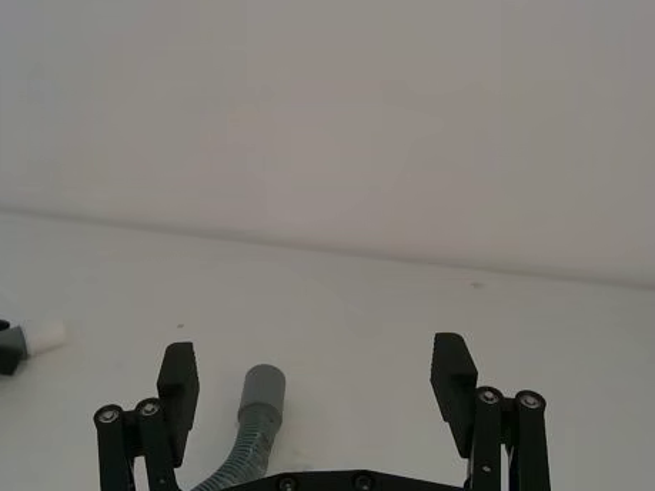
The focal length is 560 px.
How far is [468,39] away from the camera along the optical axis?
0.513 m

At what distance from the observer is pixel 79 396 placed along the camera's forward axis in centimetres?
40.3

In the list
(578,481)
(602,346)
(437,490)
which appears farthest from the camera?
(602,346)

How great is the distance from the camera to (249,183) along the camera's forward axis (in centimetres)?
61.2

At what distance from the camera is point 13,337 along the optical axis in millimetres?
424

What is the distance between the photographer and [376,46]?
0.523 meters

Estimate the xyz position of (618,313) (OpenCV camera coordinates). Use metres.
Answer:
(0.276, 0.064, 0.548)

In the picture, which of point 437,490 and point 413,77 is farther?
point 413,77

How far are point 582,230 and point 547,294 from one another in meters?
0.087

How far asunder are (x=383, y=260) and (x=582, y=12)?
0.289 m

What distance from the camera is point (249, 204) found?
2.052ft

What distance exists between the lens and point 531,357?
483 mm

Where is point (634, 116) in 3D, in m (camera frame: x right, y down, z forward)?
(0.284, -0.120, 0.533)

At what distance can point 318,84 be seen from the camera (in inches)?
21.57

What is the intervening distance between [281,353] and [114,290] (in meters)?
0.172

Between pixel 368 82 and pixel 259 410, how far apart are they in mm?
334

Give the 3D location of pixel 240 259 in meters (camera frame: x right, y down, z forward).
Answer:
(-0.088, 0.014, 0.564)

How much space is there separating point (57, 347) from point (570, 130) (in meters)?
0.500

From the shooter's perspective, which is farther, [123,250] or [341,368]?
[123,250]

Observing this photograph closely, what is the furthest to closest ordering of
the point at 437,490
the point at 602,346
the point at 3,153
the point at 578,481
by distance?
the point at 3,153 → the point at 602,346 → the point at 578,481 → the point at 437,490

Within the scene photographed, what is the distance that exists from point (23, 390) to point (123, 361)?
0.074 m

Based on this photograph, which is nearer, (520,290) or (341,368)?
(341,368)

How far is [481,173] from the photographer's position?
57.6cm
